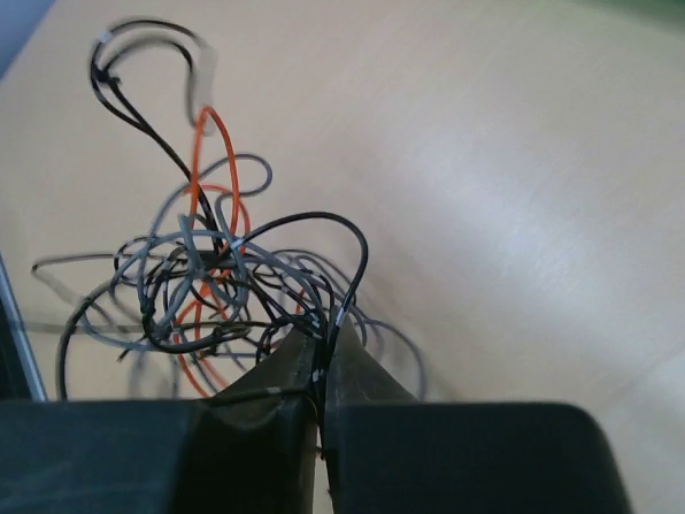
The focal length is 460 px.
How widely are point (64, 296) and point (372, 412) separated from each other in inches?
12.66

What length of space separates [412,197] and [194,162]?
13.0cm

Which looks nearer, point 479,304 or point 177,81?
point 479,304

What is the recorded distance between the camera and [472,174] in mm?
195

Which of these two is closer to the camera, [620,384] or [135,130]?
[620,384]

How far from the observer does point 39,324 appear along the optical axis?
0.303m

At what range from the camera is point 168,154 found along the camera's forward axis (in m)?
0.274

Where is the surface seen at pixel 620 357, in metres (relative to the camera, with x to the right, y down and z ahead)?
(0.099, 0.036, 0.160)

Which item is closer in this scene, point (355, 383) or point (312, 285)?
point (355, 383)

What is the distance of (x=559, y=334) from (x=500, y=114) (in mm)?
94

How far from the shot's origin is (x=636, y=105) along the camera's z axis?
6.78 inches

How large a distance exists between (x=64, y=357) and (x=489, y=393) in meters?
0.259

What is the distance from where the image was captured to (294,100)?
0.243m

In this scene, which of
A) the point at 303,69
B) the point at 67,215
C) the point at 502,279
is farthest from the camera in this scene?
the point at 67,215

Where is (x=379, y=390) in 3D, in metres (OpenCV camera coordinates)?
(0.007, 0.024, 0.082)

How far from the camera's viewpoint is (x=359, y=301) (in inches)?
8.12

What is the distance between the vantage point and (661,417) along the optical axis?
152 millimetres

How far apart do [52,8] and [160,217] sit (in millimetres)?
243

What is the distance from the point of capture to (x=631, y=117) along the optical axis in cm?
17.2

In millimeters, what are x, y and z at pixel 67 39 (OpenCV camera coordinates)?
(-212, -168, 348)

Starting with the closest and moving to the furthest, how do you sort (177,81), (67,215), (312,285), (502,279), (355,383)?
(355,383) < (502,279) < (312,285) < (177,81) < (67,215)

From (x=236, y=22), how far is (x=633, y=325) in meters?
0.261

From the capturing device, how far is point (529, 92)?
7.50 inches
